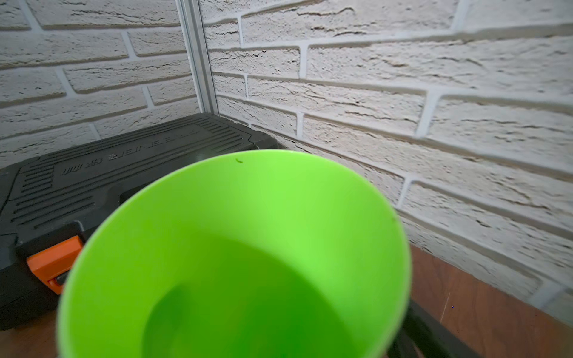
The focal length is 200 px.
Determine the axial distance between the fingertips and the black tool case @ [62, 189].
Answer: 15.8 centimetres
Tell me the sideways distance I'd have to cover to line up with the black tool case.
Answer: left: 27.6 centimetres
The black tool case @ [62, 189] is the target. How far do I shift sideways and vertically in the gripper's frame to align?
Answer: left: 27.6 centimetres, down: 4.2 centimetres
